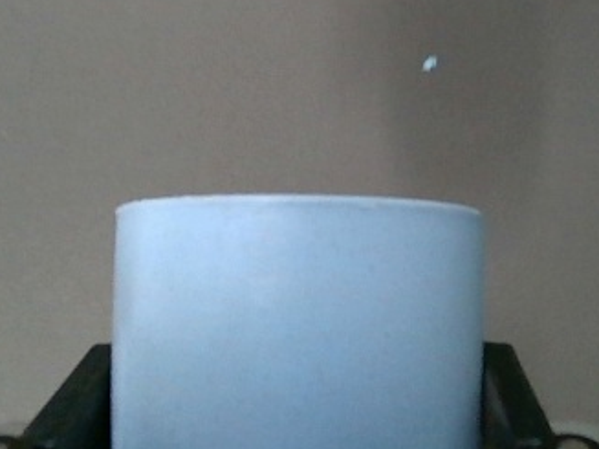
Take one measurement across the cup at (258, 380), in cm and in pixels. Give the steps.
True size ≈ 6.5 cm
Edge pixels: (112, 380), (479, 380)
Apparent size = 479 - 112 = 367 px
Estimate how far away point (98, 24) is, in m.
0.341
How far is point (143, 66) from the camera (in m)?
0.342
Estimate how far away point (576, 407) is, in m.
0.351
